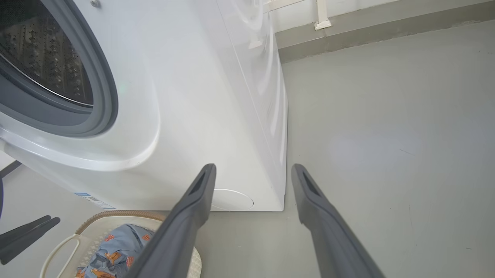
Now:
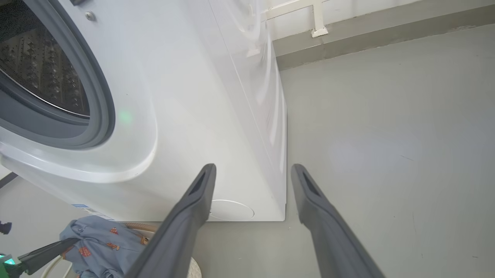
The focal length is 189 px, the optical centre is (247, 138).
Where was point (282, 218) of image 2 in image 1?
[281, 208]
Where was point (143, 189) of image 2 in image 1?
[145, 177]
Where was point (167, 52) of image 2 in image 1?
[172, 41]
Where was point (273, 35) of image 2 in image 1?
[276, 27]
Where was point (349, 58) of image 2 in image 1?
[352, 52]
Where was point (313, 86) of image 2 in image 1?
[315, 79]
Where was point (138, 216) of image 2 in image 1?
[139, 204]
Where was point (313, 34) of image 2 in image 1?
[316, 27]
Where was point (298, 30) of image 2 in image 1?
[301, 22]
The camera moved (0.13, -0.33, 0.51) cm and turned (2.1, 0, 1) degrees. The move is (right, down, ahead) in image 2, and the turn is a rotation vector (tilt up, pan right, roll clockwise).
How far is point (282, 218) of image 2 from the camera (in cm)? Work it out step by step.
Match in image 1: (281, 208)
Lens distortion: small
With the camera's turn undone = (281, 208) rotated by (-2.1, 0, -1) degrees = (283, 215)
Shift in y = 215 − 218 = -3 px, too small to triangulate
Depth by eye ≈ 36.8 cm
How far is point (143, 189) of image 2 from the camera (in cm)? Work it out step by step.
Match in image 1: (145, 177)
Lens distortion: small
With the camera's turn undone = (145, 177) rotated by (-2.1, 0, -1) degrees = (145, 186)
Shift in y = 186 − 189 = -3 px, too small to triangulate
Depth by eye ≈ 34.8 cm
